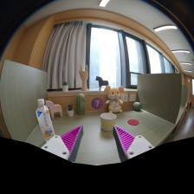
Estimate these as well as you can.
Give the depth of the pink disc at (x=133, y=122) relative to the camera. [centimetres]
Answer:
roughly 48.9 cm
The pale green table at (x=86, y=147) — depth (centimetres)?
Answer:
roughly 28.0 cm
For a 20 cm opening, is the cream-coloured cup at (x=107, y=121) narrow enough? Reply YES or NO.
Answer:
YES
